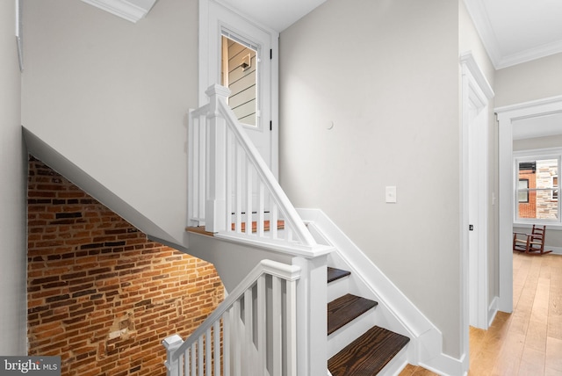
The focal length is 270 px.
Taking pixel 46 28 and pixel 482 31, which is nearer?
pixel 46 28

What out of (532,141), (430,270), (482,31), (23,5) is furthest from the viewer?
(532,141)

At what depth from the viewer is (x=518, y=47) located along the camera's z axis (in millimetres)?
2668

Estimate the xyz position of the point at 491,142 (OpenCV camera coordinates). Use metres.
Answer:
(2.21, -0.48, 2.80)

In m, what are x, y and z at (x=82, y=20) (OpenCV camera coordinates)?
(-1.23, -1.04, 1.66)

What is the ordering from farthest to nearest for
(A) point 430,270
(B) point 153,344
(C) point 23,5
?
(B) point 153,344 → (A) point 430,270 → (C) point 23,5

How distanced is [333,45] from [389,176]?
1380 millimetres

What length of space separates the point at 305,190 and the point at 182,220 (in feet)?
4.08

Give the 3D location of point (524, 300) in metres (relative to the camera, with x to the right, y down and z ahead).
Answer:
(2.88, 1.32, 3.14)

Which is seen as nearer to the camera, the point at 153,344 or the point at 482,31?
the point at 482,31

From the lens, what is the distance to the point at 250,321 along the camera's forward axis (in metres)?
1.39

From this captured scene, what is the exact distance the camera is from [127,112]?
1839mm

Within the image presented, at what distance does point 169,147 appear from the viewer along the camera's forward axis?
205 cm

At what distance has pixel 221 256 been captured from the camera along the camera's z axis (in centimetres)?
175

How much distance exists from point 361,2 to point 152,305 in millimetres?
3789

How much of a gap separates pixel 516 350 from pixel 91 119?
11.7 feet

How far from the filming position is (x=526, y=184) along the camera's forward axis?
6.46 meters

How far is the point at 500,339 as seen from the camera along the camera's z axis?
230 centimetres

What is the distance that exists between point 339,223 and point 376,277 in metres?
0.54

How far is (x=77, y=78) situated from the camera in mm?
1634

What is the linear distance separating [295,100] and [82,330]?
3.21 m

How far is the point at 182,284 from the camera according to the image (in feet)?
11.0

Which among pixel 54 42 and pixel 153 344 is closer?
pixel 54 42
